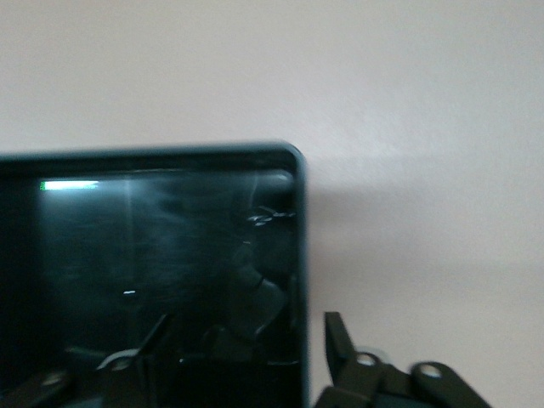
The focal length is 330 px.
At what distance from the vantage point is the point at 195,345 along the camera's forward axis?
26.7 cm

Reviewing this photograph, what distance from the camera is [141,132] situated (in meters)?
0.283

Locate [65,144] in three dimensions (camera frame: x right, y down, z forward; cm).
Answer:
(-18.7, -5.4, 29.3)

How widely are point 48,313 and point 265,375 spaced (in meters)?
0.186

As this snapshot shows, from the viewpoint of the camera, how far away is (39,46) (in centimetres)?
28.7

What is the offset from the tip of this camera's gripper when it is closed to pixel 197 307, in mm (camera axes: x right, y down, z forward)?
(-50, 22, 99)

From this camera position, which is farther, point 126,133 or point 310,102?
point 126,133

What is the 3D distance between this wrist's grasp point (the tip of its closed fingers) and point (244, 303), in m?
0.100

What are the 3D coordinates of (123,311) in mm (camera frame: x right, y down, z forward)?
(-124, 87, 268)

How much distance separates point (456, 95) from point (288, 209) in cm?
15.7

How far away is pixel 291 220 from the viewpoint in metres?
0.255

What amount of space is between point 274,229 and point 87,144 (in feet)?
0.606

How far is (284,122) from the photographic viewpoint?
269 mm

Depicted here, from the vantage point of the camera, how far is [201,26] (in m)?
0.269

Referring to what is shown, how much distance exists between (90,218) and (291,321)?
0.599ft

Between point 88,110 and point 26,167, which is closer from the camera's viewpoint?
point 26,167

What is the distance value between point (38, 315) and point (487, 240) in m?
0.371

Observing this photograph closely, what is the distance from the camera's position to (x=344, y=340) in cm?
12.6

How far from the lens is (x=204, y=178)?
0.254 metres

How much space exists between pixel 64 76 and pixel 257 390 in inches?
12.43

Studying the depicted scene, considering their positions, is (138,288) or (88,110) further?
(88,110)

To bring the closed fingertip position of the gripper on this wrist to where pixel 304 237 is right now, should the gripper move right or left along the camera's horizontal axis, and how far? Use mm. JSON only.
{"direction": "right", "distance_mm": 35}

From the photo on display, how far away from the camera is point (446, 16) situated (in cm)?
24.8

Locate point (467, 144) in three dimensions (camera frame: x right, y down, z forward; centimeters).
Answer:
(15.1, -4.7, 25.4)

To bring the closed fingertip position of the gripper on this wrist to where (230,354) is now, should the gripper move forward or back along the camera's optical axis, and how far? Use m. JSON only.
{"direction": "forward", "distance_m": 0.101}
